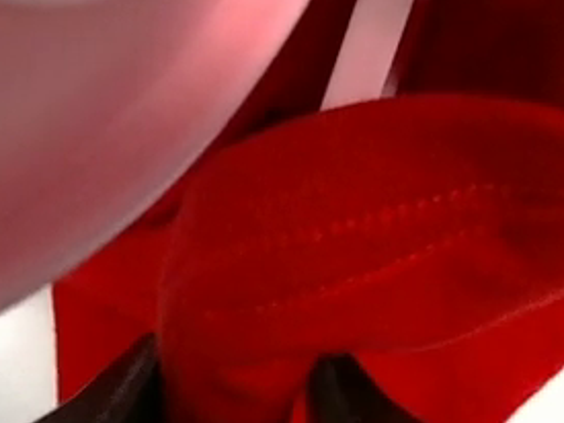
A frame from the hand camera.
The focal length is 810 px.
Of the surface at x=284, y=341 and the surface at x=448, y=46, which one is farther from the camera?
1. the surface at x=448, y=46 2. the surface at x=284, y=341
Answer: 1
Of the surface at x=544, y=19 and the surface at x=195, y=317, which one is farther from the camera?
1. the surface at x=195, y=317 2. the surface at x=544, y=19
Answer: 2
Of the surface at x=302, y=366 and the surface at x=493, y=15, which one is farther from the camera?
1. the surface at x=493, y=15 2. the surface at x=302, y=366
Answer: 1
Checking: how far is the surface at x=284, y=341 from the surface at x=448, y=46?
1. 6 cm 2. 10 cm
Answer: 2
Camera distance of the surface at x=89, y=399?
1. 16 cm 2. 4 cm 3. 11 cm 4. 7 cm
Answer: 3
